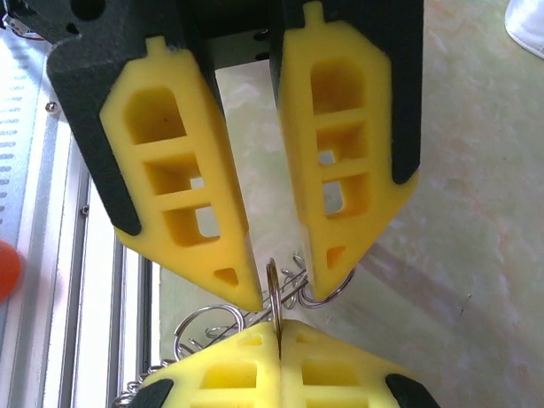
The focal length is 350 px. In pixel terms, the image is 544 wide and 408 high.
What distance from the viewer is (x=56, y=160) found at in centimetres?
27.4

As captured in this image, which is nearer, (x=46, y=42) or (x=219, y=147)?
(x=219, y=147)

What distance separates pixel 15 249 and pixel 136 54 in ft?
0.83

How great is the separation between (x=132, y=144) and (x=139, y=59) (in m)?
0.02

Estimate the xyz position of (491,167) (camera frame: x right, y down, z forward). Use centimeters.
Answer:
(18.8, -3.1, 29.3)

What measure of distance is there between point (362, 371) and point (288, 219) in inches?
8.00

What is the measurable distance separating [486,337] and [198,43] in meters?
0.27

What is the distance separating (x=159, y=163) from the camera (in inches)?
2.87

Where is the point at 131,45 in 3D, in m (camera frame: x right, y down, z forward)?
(-0.026, -0.029, 0.063)

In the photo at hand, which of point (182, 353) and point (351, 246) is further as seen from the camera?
point (182, 353)

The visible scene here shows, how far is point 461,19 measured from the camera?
349 mm

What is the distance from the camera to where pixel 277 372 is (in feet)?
0.21

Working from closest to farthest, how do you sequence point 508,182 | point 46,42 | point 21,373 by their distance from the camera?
point 21,373 < point 508,182 < point 46,42

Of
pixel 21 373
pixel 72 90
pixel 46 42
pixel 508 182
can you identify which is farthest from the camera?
pixel 46 42

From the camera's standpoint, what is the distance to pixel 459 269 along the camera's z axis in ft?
0.86

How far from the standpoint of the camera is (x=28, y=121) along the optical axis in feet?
0.93

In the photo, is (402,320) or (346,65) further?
(402,320)

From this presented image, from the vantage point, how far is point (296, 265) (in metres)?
0.26

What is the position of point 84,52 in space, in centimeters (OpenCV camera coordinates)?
(-3.4, -2.8, 6.3)

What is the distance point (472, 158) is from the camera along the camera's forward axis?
11.60 inches

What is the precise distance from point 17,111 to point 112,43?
295 millimetres

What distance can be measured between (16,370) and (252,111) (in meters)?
0.25

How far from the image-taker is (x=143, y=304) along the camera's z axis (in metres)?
0.24
